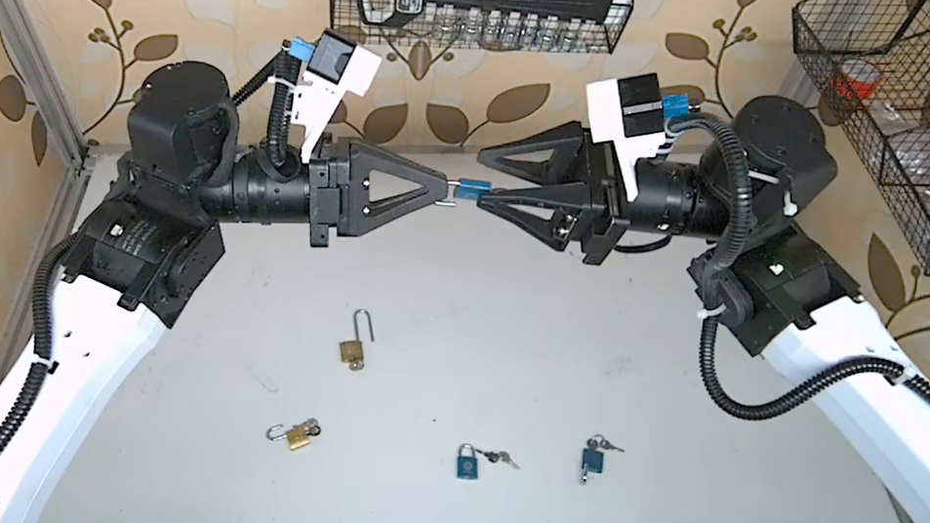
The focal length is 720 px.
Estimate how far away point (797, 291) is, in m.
0.494
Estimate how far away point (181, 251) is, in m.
0.469
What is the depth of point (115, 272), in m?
0.470
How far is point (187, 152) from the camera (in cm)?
47.0
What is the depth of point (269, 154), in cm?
49.6
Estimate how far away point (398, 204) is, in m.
0.545
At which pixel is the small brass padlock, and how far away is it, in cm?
(298, 435), 90.4 cm
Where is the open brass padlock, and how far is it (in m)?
(351, 352), 0.984 m
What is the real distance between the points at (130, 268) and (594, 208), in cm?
31.9
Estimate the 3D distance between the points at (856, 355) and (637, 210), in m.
0.165
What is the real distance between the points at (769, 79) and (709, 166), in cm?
78.2
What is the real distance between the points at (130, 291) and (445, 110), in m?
0.839
